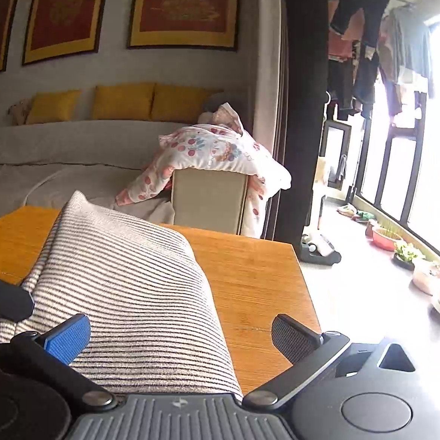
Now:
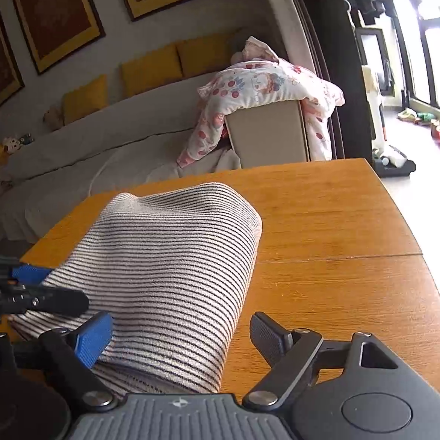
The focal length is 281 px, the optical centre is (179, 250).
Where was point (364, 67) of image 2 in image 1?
[320, 158]
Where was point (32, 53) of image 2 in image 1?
[27, 40]
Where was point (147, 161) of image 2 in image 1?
[89, 188]
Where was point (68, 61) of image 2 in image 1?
[54, 63]
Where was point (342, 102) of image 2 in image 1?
[287, 186]
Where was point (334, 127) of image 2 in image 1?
[273, 207]
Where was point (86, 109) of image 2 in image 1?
[49, 116]
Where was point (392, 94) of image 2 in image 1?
[339, 188]
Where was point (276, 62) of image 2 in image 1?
[240, 134]
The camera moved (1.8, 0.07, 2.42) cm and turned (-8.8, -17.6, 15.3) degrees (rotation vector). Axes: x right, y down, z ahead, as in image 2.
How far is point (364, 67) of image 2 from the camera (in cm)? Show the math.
In image 1: (320, 158)
Lens distortion: too large to triangulate
Depth ≈ 99.9 cm
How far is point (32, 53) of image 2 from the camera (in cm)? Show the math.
In image 1: (27, 40)
Lens distortion: too large to triangulate
Depth ≈ 159.1 cm
